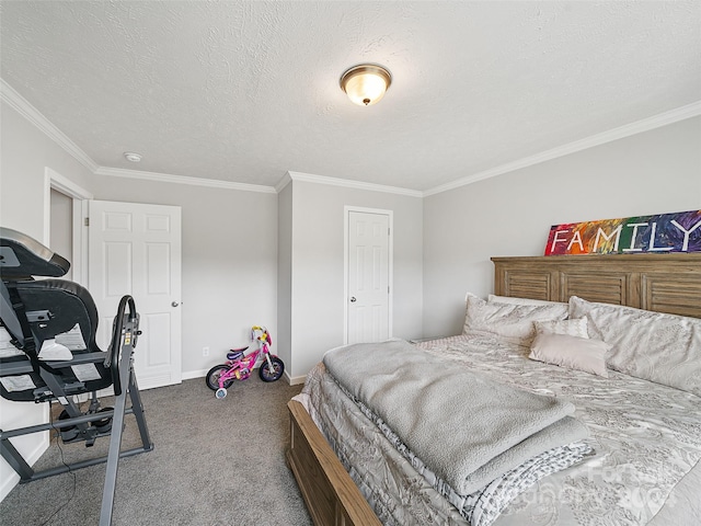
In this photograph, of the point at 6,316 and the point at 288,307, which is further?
the point at 288,307

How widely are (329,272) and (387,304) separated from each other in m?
1.00

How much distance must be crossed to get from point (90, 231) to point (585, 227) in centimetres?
473

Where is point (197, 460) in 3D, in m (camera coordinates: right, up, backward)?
(-1.08, -1.40, -2.04)

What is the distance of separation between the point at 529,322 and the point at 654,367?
0.77 m

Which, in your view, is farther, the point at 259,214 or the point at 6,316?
the point at 259,214

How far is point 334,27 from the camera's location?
1320 mm

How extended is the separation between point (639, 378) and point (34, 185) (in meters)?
4.10

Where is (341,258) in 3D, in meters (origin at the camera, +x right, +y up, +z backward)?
(-0.12, 0.06, -3.64)

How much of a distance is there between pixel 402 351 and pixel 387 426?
71 cm

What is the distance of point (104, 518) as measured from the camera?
1.36m

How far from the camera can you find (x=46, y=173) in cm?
217

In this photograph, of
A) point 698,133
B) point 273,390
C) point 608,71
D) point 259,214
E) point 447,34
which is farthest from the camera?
point 259,214

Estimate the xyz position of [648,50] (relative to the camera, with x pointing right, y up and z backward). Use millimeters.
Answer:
(1515, 1076, -1459)

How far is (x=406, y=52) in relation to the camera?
4.80ft

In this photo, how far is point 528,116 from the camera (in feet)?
6.91

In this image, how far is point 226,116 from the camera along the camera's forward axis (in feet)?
6.81

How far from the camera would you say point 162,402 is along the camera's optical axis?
2877mm

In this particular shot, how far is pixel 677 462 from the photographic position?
101 cm

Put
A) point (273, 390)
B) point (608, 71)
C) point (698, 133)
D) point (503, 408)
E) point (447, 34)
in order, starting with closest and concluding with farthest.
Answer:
point (503, 408) → point (447, 34) → point (608, 71) → point (698, 133) → point (273, 390)

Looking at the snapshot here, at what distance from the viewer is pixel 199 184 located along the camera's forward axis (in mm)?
3535

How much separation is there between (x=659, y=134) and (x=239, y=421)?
402 centimetres

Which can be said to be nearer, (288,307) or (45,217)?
(45,217)
